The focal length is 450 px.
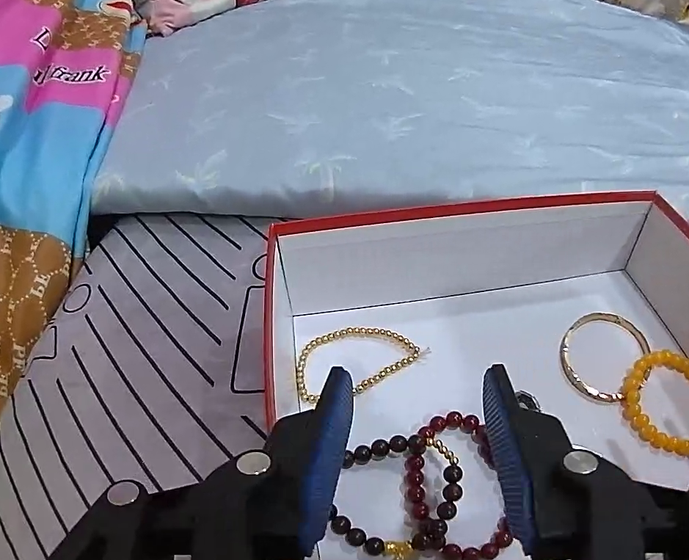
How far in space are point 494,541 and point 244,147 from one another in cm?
30.0

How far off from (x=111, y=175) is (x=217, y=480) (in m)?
0.306

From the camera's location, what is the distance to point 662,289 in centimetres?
22.9

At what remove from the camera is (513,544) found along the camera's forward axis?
0.503ft

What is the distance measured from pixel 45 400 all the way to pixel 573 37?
82.6cm

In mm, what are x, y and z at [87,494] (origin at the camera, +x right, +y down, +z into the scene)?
(-128, 103, 175)

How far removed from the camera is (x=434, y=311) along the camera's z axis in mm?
251

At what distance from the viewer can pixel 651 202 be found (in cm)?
22.6

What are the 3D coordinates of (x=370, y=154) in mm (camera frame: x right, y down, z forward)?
(17, -89, 311)

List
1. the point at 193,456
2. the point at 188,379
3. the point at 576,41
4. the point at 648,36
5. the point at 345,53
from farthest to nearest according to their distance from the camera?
1. the point at 648,36
2. the point at 576,41
3. the point at 345,53
4. the point at 188,379
5. the point at 193,456

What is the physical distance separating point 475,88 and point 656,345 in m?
0.304

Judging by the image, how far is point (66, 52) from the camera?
1.333ft

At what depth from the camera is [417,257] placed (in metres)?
0.234

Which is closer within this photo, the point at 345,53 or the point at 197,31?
the point at 345,53

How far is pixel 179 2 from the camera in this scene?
624mm

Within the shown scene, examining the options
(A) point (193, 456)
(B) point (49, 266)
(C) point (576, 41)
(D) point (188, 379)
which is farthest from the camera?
(C) point (576, 41)

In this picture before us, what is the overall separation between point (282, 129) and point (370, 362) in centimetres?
20.7

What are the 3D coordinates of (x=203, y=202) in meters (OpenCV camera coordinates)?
(-0.100, -0.052, 0.302)

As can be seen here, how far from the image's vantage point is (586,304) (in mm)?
246

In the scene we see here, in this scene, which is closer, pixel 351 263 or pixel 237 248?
pixel 351 263

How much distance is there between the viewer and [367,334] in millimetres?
241

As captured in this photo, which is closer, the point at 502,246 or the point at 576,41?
the point at 502,246

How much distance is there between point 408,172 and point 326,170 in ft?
0.182
